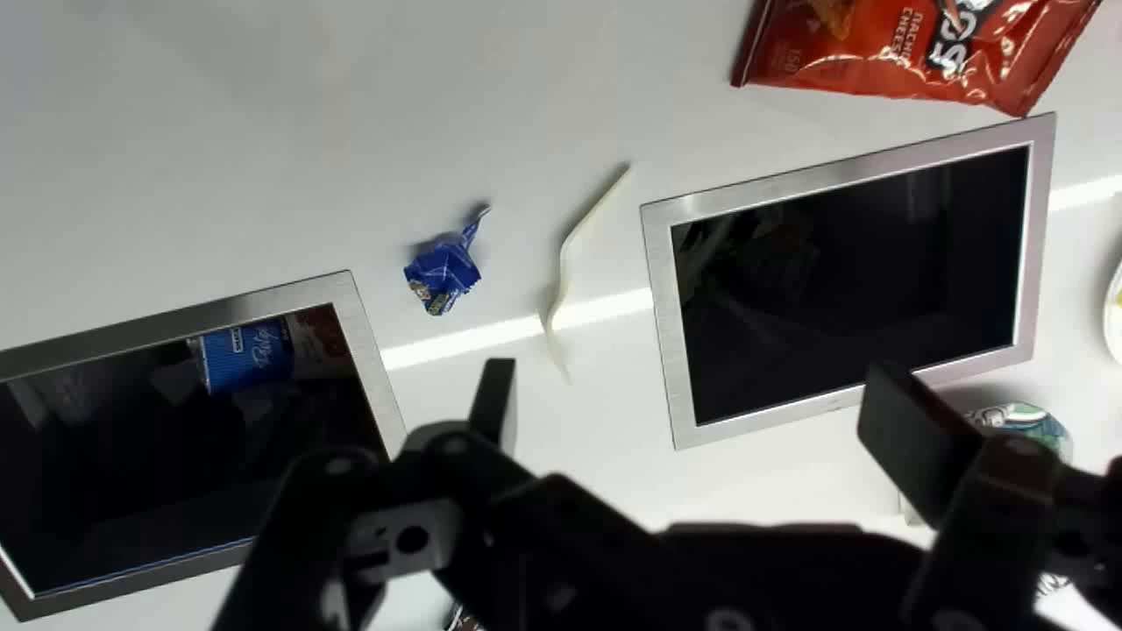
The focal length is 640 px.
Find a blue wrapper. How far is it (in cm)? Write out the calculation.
Location: (443, 273)
Edge pixels: (439, 238), (476, 281)
Apparent size = √((476 - 439)² + (281 - 238)²) = 57 px
Physical size ≈ 3.4 cm
Distance = focal length × physical size / apparent size = 640 × 3.4 / 57 = 38.2 cm
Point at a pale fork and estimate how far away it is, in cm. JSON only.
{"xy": [564, 255], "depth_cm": 40.0}
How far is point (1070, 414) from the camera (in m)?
0.528
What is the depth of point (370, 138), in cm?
36.7
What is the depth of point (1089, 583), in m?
0.115
